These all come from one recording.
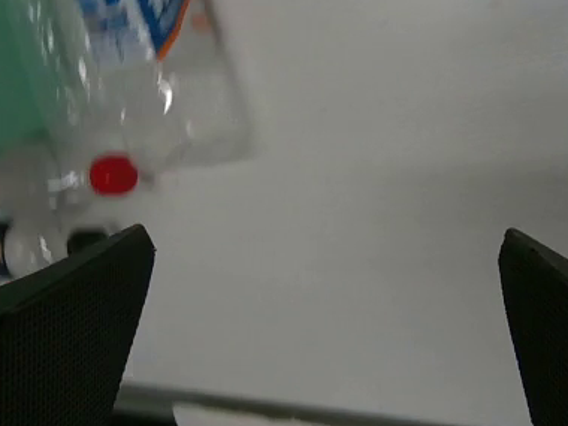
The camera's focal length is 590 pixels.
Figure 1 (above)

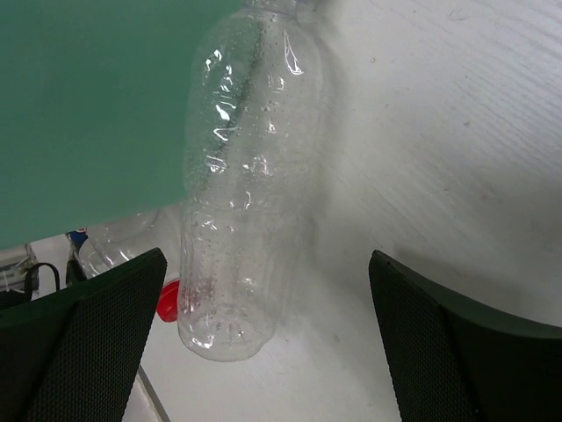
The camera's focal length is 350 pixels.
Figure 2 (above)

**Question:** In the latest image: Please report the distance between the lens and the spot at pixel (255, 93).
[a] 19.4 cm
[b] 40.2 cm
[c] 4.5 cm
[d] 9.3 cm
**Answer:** [a] 19.4 cm

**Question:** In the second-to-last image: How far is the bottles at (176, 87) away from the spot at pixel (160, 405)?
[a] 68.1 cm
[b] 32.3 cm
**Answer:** [b] 32.3 cm

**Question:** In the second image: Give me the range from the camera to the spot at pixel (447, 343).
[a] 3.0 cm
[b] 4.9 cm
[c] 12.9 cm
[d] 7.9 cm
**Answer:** [d] 7.9 cm

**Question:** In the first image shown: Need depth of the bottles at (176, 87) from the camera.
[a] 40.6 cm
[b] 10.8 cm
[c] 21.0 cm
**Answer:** [a] 40.6 cm

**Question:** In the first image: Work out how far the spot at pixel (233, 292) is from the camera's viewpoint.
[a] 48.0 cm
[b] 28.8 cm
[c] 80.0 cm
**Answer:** [a] 48.0 cm

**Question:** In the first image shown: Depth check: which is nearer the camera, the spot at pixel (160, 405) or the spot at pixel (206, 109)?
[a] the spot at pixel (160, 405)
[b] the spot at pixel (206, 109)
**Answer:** [b] the spot at pixel (206, 109)

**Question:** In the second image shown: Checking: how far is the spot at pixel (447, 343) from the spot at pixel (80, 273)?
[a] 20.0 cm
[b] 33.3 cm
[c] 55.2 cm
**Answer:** [c] 55.2 cm

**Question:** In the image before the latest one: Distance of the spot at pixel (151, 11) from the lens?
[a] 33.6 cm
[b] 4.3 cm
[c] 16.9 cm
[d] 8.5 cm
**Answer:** [a] 33.6 cm

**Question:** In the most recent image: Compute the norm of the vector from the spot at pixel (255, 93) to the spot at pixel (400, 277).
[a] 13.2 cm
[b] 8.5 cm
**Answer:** [a] 13.2 cm

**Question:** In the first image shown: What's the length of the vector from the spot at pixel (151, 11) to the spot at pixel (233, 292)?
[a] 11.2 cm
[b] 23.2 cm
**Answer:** [b] 23.2 cm

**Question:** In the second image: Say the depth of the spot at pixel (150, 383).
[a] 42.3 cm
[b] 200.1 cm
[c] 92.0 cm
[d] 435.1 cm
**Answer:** [a] 42.3 cm

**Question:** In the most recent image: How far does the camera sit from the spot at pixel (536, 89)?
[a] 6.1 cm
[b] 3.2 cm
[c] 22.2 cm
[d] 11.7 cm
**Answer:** [d] 11.7 cm

